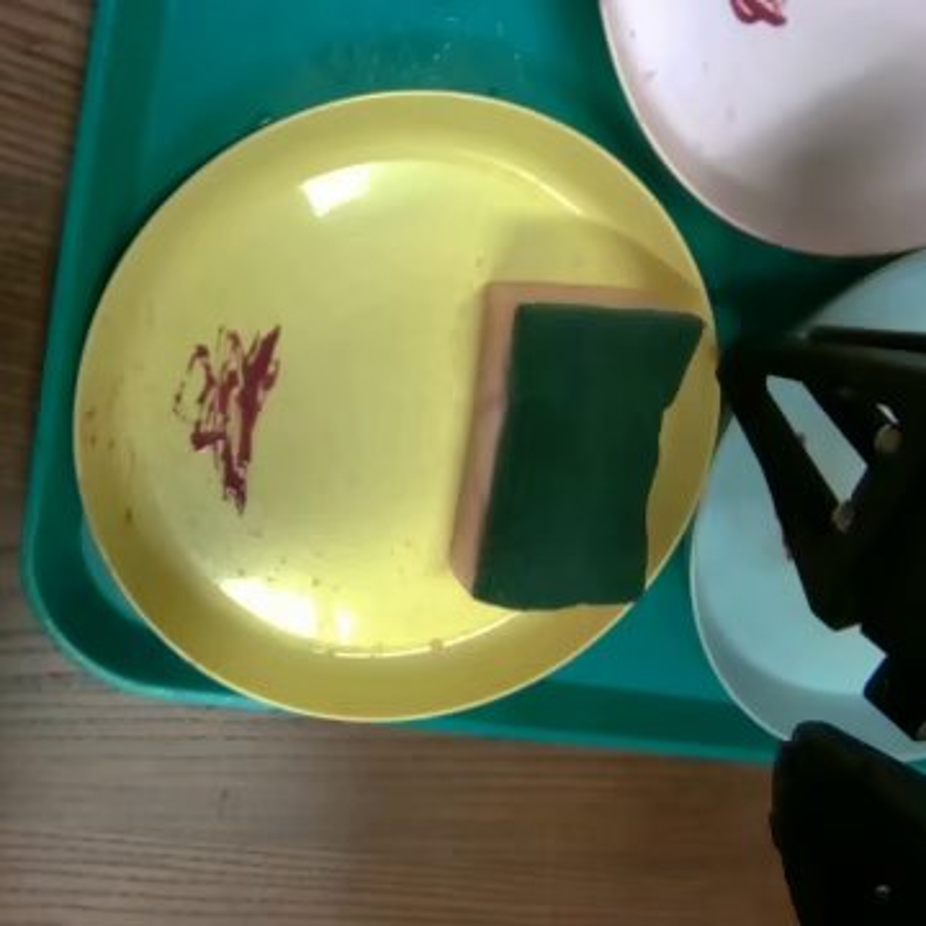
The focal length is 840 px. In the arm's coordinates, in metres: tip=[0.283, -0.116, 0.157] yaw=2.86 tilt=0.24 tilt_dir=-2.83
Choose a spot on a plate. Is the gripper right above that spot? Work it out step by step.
Plate: pixel (276, 371)
Where the gripper would land: (262, 405)
Offset right in the picture ≈ 0.004 m
Offset up in the picture ≈ 0.011 m
Picture right, in the arm's axes = (cos(yaw), sin(yaw)) = (cos(2.86), sin(2.86)) = (-0.961, 0.278)
Picture up, in the arm's axes = (-sin(yaw), cos(yaw)) = (-0.278, -0.961)
Move = offset right * picture right + offset up * picture up = 0.004 * (-0.961, 0.278) + 0.011 * (-0.278, -0.961) = (-0.007, -0.009) m
New position = tip + move = (0.283, -0.116) + (-0.007, -0.009) = (0.276, -0.125) m
Length of the move = sqrt((-0.007)^2 + (-0.009)^2) = 0.011 m
Lined up (within 0.02 m)? 0.011 < 0.02, so yes
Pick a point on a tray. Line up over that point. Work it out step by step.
Tray: pixel (207, 65)
Where the gripper would land: (262, 405)
Offset right in the picture ≈ -0.011 m
Offset up in the picture ≈ 0.092 m
Picture right, in the arm's axes = (cos(yaw), sin(yaw)) = (cos(2.86), sin(2.86)) = (-0.961, 0.278)
Picture up, in the arm's axes = (-sin(yaw), cos(yaw)) = (-0.278, -0.961)
Move = offset right * picture right + offset up * picture up = -0.011 * (-0.961, 0.278) + 0.092 * (-0.278, -0.961) = (-0.015, -0.091) m
New position = tip + move = (0.283, -0.116) + (-0.015, -0.091) = (0.268, -0.207) m
Length of the move = sqrt((-0.015)^2 + (-0.091)^2) = 0.092 m
Lined up before moving (within 0.02 m)? 0.092 >= 0.02, so no
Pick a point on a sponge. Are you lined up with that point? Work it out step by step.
Sponge: pixel (585, 351)
Where the gripper would land: (262, 405)
Offset right in the picture ≈ 0.085 m
Offset up in the picture ≈ 0.020 m
Picture right, in the arm's axes = (cos(yaw), sin(yaw)) = (cos(2.86), sin(2.86)) = (-0.961, 0.278)
Picture up, in the arm's axes = (-sin(yaw), cos(yaw)) = (-0.278, -0.961)
Move = offset right * picture right + offset up * picture up = 0.085 * (-0.961, 0.278) + 0.020 * (-0.278, -0.961) = (-0.087, 0.004) m
New position = tip + move = (0.283, -0.116) + (-0.087, 0.004) = (0.196, -0.112) m
Length of the move = sqrt((-0.087)^2 + 0.004^2) = 0.087 m
Lined up (within 0.02 m)? 0.087 >= 0.02, so no
